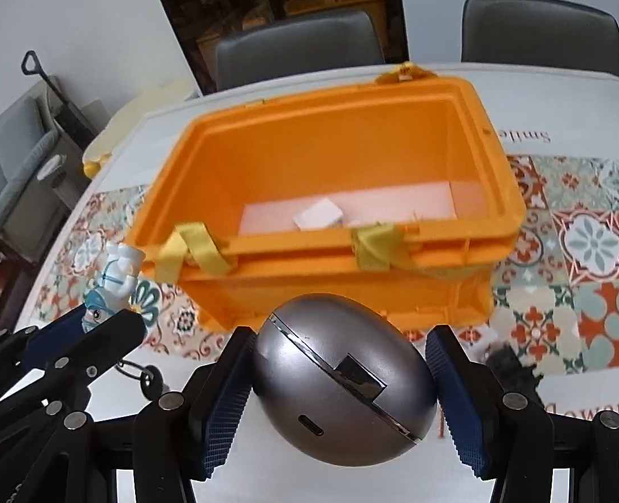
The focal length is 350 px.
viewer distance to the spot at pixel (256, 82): 71 centimeters
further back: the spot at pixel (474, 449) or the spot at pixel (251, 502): The spot at pixel (251, 502)
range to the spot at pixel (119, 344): 13 centimeters
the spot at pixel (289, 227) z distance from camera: 40 centimeters
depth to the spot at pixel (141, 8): 124 centimeters
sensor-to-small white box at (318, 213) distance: 37 centimeters
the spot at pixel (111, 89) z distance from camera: 165 centimeters
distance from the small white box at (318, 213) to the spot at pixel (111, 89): 197 centimeters
